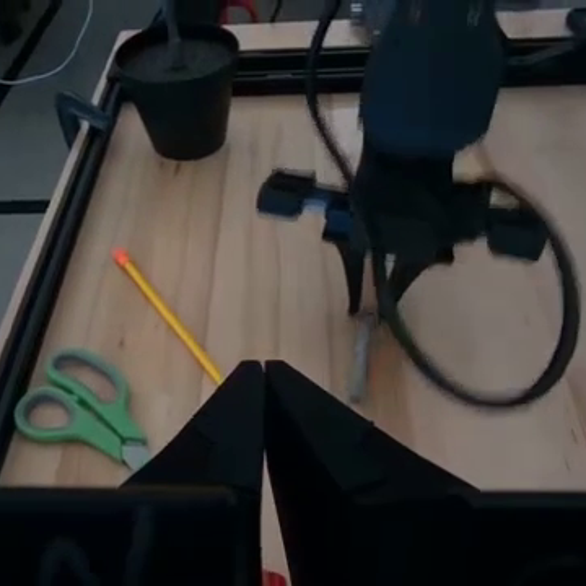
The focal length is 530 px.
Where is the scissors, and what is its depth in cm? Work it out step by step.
Pixel: (101, 425)
Opposite edges: (80, 441), (105, 360)
Size in pixels = √((105 - 80)² + (441 - 360)²) = 85 px
True size ≈ 6.2 cm
Distance = focal length × true size / size in pixels = 530 × 6.2 / 85 = 38.7 cm
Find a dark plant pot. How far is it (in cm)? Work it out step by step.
Pixel: (178, 96)
Opposite edges: (126, 91), (231, 91)
Size in pixels = 231 - 126 = 105 px
True size ≈ 10.1 cm
Distance = focal length × true size / size in pixels = 530 × 10.1 / 105 = 51.0 cm
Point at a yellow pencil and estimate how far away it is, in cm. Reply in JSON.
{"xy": [119, 254], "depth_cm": 46.3}
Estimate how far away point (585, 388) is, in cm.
35.8
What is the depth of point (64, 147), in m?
2.06
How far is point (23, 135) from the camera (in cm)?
214.0
